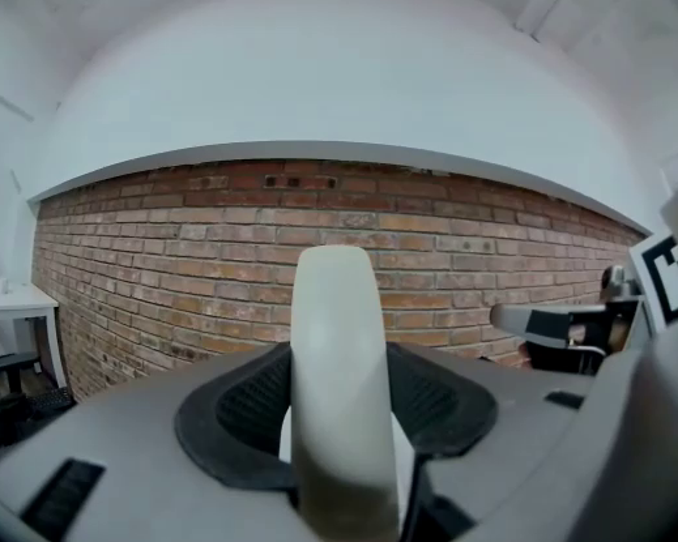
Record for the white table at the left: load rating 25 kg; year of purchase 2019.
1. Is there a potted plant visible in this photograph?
No, there is not.
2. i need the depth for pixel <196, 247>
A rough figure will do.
56 cm
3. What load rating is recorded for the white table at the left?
25 kg
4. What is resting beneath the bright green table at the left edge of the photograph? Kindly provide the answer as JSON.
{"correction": "The table at the left edge is white, not bright green.", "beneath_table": "dark objects that cannot be clearly identified"}
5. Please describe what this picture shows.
The picture is a wide-angle view past a pale, rounded upright piece on a grey and black device, facing a wall with exposed masonry below and a plain white surface above, with a white table at the left edge and part of another mechanical device at the right.
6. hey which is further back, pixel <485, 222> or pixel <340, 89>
pixel <485, 222>
